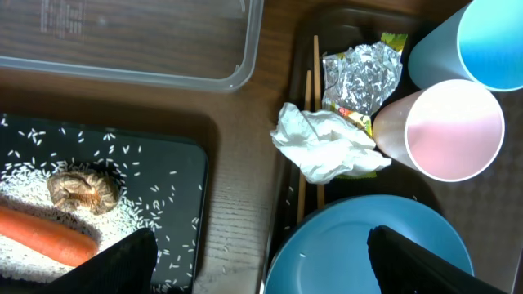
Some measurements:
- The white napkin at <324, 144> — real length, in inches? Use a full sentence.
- The span of the white napkin at <324, 144> along its longest direction is 3.8 inches.
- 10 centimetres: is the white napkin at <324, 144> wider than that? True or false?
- False.
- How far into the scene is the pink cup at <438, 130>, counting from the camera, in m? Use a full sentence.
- Along the camera's viewing axis, the pink cup at <438, 130> is 0.244 metres out.
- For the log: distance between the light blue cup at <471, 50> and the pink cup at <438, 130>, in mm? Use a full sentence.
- A straight line from the light blue cup at <471, 50> to the pink cup at <438, 130> would be 85 millimetres long.
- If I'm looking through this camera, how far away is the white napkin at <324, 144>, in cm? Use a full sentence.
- The estimated depth of the white napkin at <324, 144> from the camera is 24.5 centimetres.
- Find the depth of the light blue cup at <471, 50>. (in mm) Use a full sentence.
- Along the camera's viewing axis, the light blue cup at <471, 50> is 250 millimetres out.
